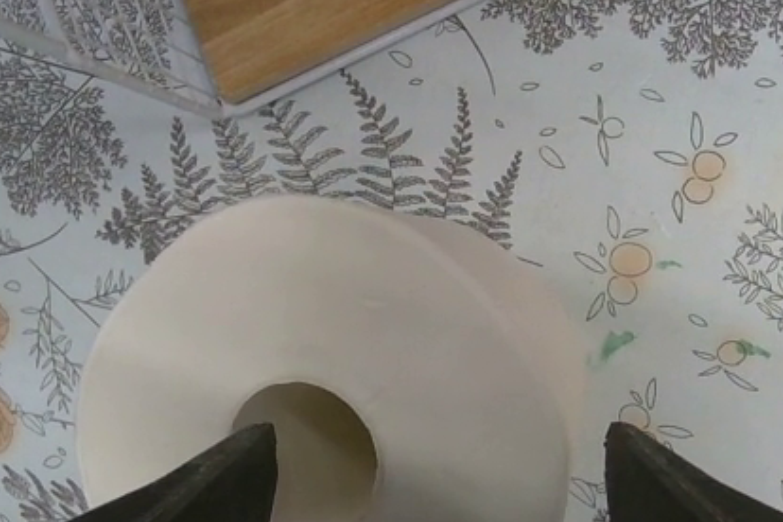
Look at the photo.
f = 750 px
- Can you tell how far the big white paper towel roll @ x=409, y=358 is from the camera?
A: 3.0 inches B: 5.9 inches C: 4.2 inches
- B
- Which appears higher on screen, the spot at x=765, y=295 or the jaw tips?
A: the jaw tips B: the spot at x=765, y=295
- B
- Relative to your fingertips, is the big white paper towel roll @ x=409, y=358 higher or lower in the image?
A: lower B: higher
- B
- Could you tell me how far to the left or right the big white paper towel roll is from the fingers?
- left: 0.2 inches
